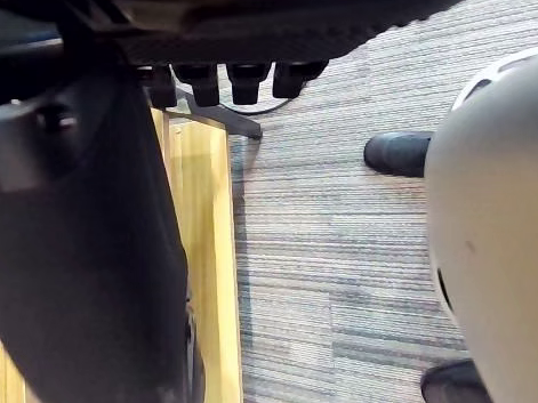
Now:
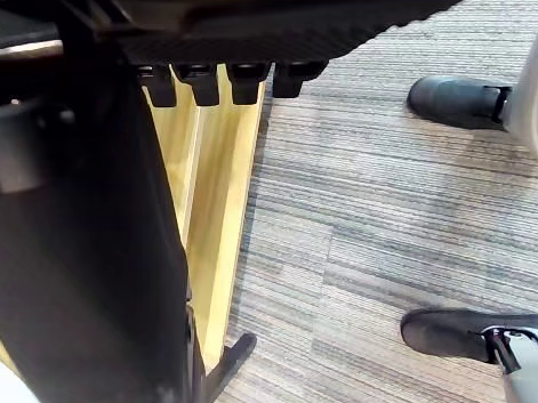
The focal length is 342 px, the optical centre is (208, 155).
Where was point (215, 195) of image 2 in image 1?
[204, 287]
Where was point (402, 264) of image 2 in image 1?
[405, 321]
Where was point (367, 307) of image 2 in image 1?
[383, 375]
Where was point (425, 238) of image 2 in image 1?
[419, 290]
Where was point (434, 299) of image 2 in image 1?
[446, 354]
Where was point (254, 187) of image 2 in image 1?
[243, 265]
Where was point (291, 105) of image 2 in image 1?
[262, 179]
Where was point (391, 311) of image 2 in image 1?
[408, 374]
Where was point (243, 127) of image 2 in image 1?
[218, 213]
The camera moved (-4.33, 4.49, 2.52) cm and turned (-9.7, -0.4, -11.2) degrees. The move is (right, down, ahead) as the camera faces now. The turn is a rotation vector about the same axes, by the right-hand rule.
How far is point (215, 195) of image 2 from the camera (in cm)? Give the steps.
In image 1: (204, 287)
Lens distortion: small
Without the rotation = (204, 287) rotated by (9.7, 0.4, 11.2) degrees = (188, 221)
Shift in x = 188 - 215 = -27 px
Pixels from centre = 188 - 208 = -20 px
Depth = (focal length · move right - pixels from centre · move ahead) / shift = (342 · (-4.33) - (-20) · 2.52) / (-27) = (-1480.86 - (-50.4)) / (-27) = -1430.46 / (-27) = 53.0 cm
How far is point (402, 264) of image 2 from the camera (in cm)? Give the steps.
In image 1: (405, 321)
Lens distortion: small
Without the rotation = (405, 321) rotated by (9.7, 0.4, 11.2) degrees = (366, 287)
Shift in x = 366 - 402 = -36 px
Pixels from centre = 366 - 208 = 158 px
Depth = (focal length · move right - pixels from centre · move ahead) / shift = (342 · (-4.33) - 158 · 2.52) / (-36) = (-1480.86 - 398.16) / (-36) = -1879.02 / (-36) = 52.2 cm
